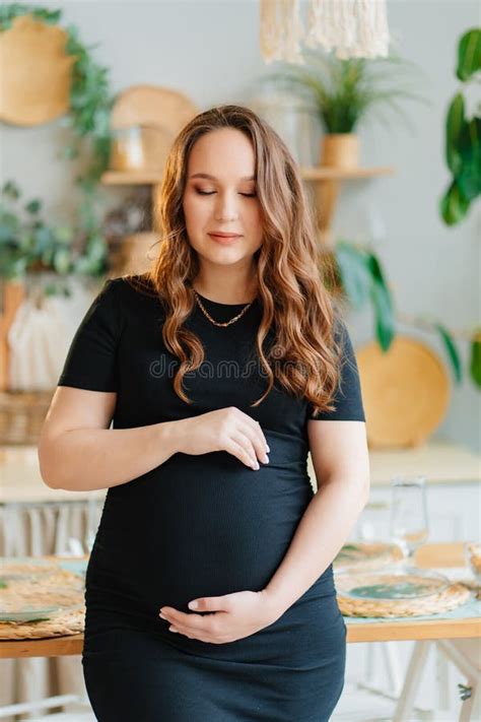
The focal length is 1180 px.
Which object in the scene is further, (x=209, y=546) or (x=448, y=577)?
(x=448, y=577)

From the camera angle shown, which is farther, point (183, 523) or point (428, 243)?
point (428, 243)

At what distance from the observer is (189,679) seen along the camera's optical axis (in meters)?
1.63

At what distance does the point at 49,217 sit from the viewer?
4.04 metres

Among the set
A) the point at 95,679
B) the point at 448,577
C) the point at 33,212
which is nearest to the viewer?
the point at 95,679

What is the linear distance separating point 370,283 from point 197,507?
210 cm

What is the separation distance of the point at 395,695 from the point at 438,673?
325 millimetres

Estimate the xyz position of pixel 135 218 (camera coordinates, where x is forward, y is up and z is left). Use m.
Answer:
(3.98, 0.48, 0.35)

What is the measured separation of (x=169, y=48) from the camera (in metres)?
3.99

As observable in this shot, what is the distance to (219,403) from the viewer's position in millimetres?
1708

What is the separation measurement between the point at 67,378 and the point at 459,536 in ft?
6.01

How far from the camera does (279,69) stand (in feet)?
13.1

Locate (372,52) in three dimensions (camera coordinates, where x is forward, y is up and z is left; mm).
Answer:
(2080, 545, -234)

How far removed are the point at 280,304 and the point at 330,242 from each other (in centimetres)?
215

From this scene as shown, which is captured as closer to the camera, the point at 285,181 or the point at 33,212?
the point at 285,181

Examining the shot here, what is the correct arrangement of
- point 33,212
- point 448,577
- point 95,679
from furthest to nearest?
point 33,212 → point 448,577 → point 95,679

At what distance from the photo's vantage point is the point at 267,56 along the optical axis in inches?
83.5

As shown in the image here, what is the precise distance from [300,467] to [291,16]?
0.82 meters

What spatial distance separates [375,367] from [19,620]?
2.36 m

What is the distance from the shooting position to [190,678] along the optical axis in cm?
163

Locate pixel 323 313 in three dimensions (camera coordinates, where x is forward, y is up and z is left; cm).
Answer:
(177, 7, -12)

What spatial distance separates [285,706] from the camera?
167 centimetres

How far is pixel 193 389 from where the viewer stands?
5.58 ft
